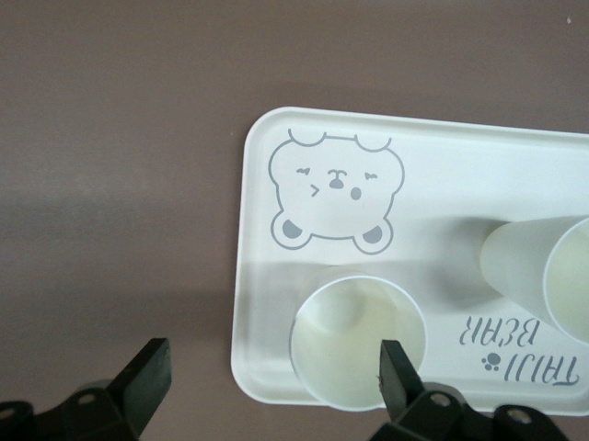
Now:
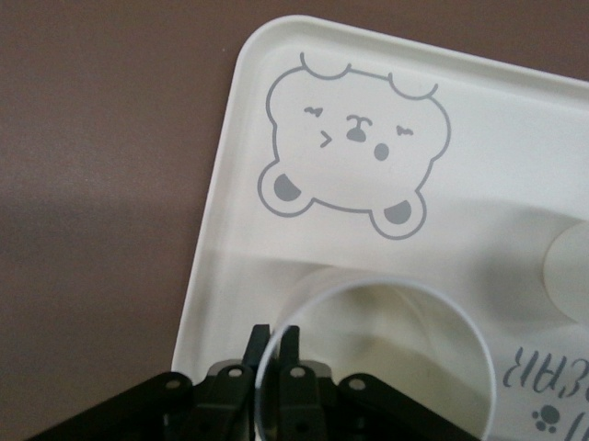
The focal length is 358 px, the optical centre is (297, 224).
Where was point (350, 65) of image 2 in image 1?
[325, 133]
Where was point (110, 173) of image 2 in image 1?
[165, 234]
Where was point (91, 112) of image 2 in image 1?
[144, 193]
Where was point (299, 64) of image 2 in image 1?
[288, 138]
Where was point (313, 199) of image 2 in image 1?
[311, 234]
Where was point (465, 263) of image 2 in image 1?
[424, 264]
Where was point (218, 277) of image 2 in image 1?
[252, 297]
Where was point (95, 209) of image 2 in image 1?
[158, 261]
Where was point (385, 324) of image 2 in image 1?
[372, 314]
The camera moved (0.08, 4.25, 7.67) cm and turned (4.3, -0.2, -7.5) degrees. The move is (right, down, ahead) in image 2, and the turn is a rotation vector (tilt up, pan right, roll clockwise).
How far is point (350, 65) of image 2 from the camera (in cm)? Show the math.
Same point in image 1: (325, 133)
Lens distortion: small
Corrected for the turn = (325, 133) rotated by (-4.3, 0.2, 7.5) degrees = (336, 165)
Shift in y = 165 - 65 = 100 px
Pixels from centre = 165 - 224 = -59 px
Depth = (focal length * move down - pixels from centre * move ahead) / shift = (358 * 4.25 - (-59) * 7.67) / 100 = (1521.5 - (-452.53)) / 100 = 1974.03 / 100 = 19.7 cm
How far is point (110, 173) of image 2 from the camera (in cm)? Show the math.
Same point in image 1: (165, 234)
Lens distortion: small
Corrected for the turn = (165, 234) rotated by (-4.3, 0.2, 7.5) degrees = (164, 244)
Shift in y = 244 - 173 = 71 px
Pixels from centre = 244 - 224 = 20 px
Depth = (focal length * move down - pixels from centre * move ahead) / shift = (358 * 4.25 - 20 * 7.67) / 71 = (1521.5 - 153.4) / 71 = 1368.1 / 71 = 19.3 cm
